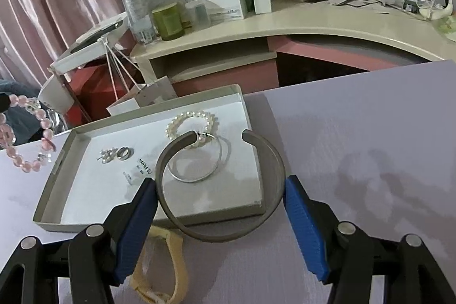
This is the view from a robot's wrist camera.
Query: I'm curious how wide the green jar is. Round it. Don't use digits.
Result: eight centimetres
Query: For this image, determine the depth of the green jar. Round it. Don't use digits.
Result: sixty-two centimetres
